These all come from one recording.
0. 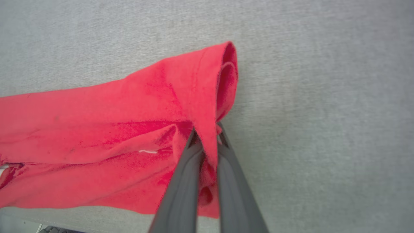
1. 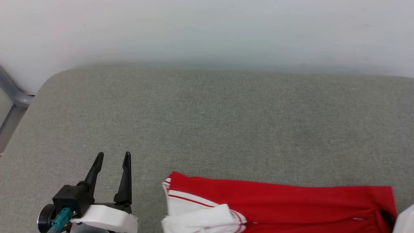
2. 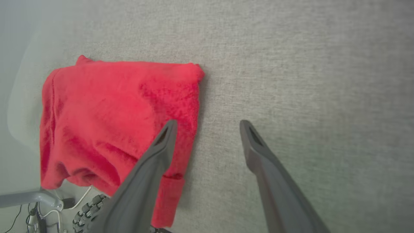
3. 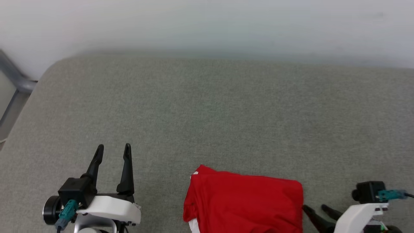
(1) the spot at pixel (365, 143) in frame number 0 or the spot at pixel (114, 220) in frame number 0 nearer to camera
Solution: The spot at pixel (365, 143) in frame number 0
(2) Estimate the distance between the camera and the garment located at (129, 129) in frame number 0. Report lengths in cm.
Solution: Roughly 15 cm
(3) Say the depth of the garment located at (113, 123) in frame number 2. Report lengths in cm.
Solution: Roughly 15 cm
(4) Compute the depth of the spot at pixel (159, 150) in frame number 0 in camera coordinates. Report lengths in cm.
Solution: Roughly 14 cm
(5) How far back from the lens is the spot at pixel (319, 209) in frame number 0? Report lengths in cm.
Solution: Roughly 12 cm
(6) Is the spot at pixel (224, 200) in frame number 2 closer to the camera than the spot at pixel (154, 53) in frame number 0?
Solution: Yes
